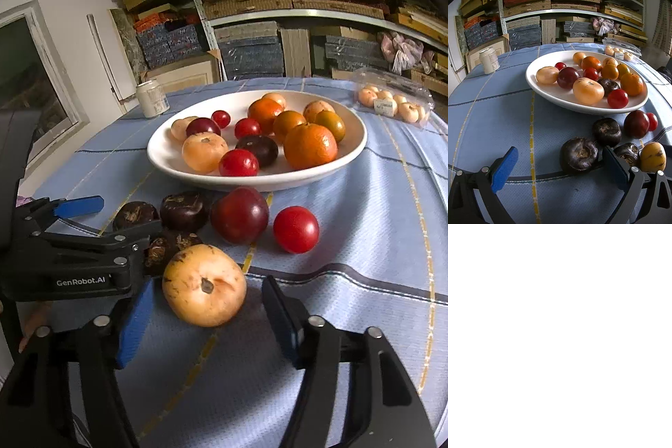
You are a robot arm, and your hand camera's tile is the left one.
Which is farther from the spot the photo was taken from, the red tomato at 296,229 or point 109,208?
Point 109,208
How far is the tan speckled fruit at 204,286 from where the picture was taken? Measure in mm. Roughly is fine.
106 mm
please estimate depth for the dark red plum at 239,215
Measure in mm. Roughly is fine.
134 mm
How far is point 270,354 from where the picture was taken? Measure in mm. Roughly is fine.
101 mm
